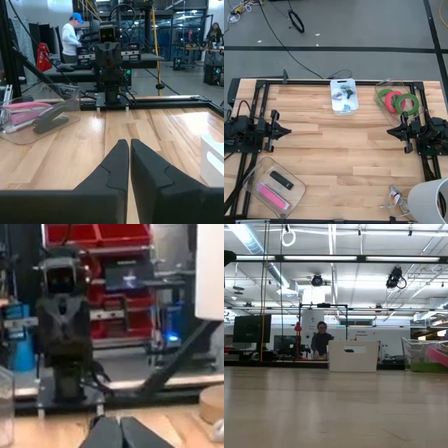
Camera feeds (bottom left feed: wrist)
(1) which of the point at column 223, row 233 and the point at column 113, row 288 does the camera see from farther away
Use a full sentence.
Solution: Of the point at column 223, row 233 and the point at column 113, row 288, the one farther from the camera is the point at column 113, row 288.
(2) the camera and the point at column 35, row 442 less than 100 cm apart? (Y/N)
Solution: Y
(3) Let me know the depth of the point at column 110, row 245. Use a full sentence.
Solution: The range from the camera to the point at column 110, row 245 is 475.7 cm.
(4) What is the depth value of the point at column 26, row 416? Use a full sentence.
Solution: In this image, the depth of the point at column 26, row 416 is roughly 75.1 cm.
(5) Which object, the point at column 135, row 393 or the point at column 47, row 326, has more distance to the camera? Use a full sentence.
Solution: Out of the point at column 135, row 393 and the point at column 47, row 326, the one further from the camera is the point at column 135, row 393.
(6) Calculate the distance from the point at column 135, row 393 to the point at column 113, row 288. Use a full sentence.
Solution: A straight line from the point at column 135, row 393 to the point at column 113, row 288 would be 393.6 cm long.
